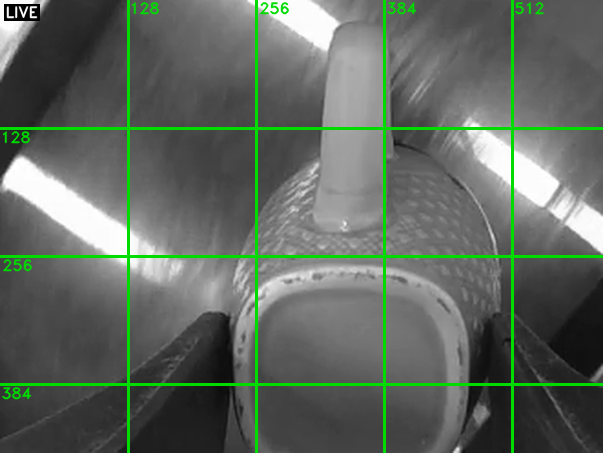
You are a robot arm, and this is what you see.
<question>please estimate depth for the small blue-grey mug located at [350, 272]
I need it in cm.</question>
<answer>It's about 12.5 centimeters away.</answer>
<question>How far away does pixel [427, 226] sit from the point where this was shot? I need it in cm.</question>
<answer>14.0 centimeters, roughly.</answer>
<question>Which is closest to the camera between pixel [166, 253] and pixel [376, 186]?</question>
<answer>Closer: pixel [376, 186]</answer>
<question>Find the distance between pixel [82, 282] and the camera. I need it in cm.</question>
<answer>22.7 centimeters.</answer>
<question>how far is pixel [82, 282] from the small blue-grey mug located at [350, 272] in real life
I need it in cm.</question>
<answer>Best guess: 12.7 centimeters.</answer>
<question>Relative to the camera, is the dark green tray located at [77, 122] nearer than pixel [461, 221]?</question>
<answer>Nope.</answer>
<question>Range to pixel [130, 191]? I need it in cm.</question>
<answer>Somewhere near 22.0 centimeters.</answer>
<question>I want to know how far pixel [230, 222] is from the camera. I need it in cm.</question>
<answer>It's 21.9 centimeters away.</answer>
